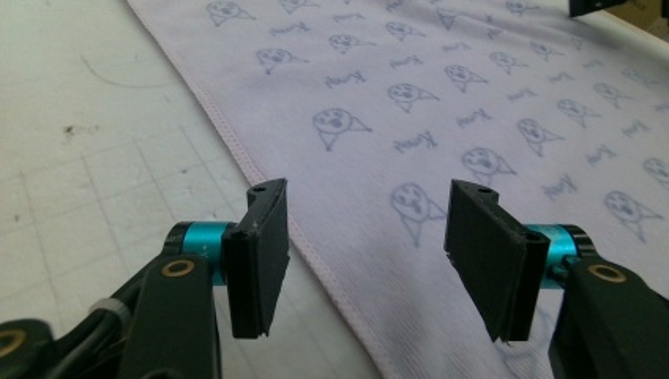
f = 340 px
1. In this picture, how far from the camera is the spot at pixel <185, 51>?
about 190 mm
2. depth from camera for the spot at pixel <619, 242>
about 160 mm
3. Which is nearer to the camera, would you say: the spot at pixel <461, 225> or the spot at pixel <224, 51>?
the spot at pixel <461, 225>
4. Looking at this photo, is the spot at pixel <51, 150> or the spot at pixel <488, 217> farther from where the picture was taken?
the spot at pixel <51, 150>
